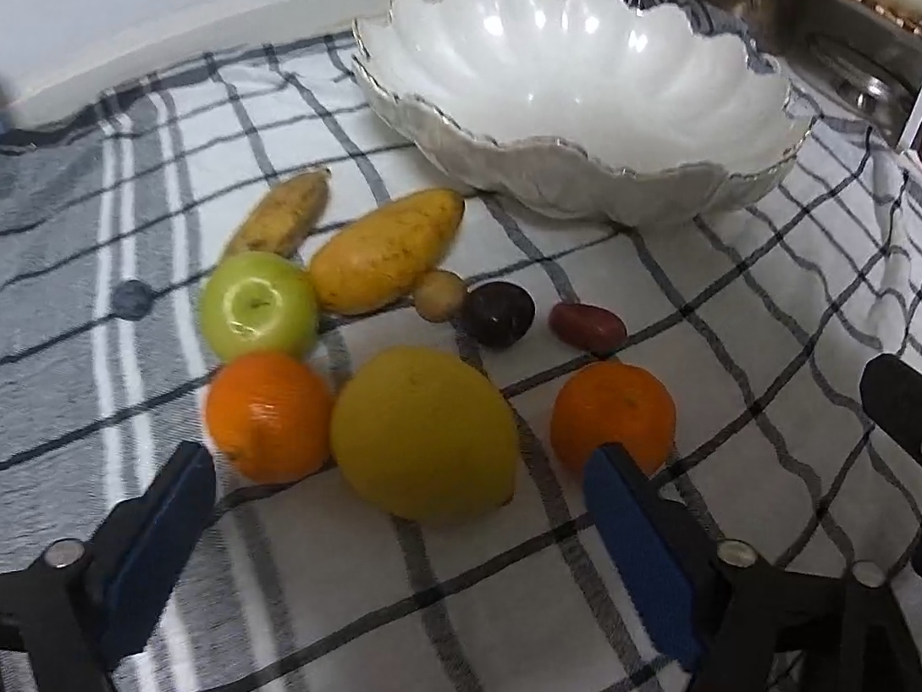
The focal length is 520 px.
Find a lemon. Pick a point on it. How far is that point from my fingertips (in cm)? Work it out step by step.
Where the fingertips would meet: pixel (398, 443), depth ≈ 13.1 cm
Lemon: pixel (422, 433), depth ≈ 14.4 cm
Ahead = object depth - fingertip depth = 14.4 - 13.1 = 1.3 cm
Right of the fingertips ≈ 0.7 cm
Down from the fingertips ≈ 0.1 cm
Distance = √(ahead² + right² + down²) = √(1.3² + 0.7² + 0.1²) = 1.5 cm
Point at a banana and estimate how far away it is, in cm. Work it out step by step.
Pixel: (285, 215)
Opposite edges: (260, 201), (305, 238)
Size in the image = √((305 - 260)² + (238 - 201)²) = 58 px
True size ≈ 3.0 cm
Distance = focal length × true size / size in the image = 520 × 3.0 / 58 = 26.9 cm
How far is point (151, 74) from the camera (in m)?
0.398
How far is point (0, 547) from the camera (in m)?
0.161
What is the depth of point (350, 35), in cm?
43.2
